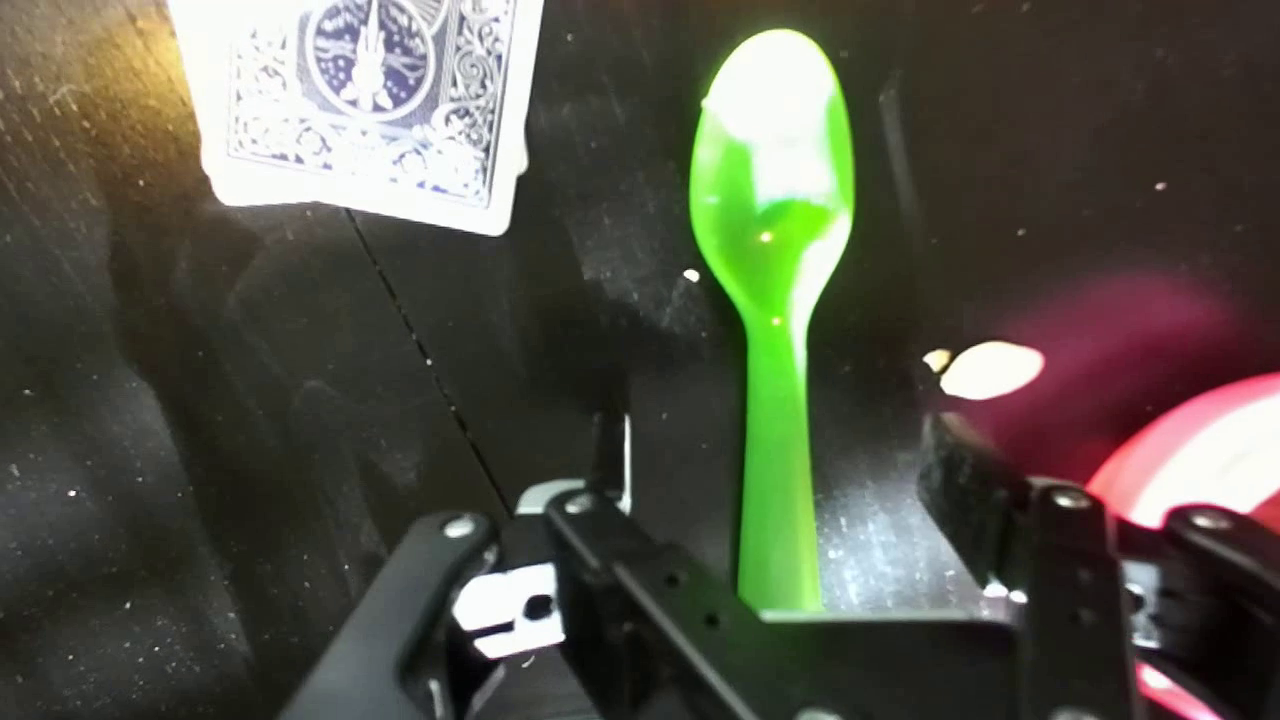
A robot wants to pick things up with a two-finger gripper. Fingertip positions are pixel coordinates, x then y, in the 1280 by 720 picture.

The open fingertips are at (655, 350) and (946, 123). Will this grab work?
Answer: Yes

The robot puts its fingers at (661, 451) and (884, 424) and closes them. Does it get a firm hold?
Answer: Yes

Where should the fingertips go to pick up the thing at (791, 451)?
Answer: [[658, 321], [866, 379]]

